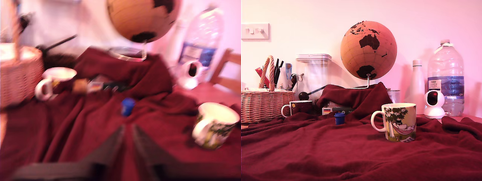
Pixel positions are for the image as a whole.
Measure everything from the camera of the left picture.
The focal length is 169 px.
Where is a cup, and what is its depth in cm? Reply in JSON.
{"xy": [215, 124], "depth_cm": 37.4}
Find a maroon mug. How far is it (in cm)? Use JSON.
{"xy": [50, 81], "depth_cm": 44.5}
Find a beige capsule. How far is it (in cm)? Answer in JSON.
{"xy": [80, 86], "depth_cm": 51.3}
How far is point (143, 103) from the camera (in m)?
0.523
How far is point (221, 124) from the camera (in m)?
0.368
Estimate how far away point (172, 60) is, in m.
0.790
